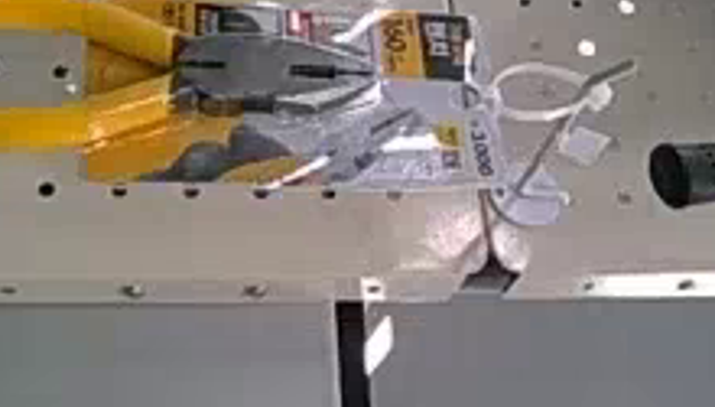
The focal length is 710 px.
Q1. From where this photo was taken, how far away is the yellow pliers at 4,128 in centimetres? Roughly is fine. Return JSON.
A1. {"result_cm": 19}

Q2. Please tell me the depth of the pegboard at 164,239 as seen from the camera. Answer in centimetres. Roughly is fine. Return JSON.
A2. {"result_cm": 28}

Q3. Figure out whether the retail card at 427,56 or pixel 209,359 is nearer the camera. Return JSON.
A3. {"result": "retail card at 427,56"}

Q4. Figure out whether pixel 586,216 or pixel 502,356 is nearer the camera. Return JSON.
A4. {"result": "pixel 586,216"}

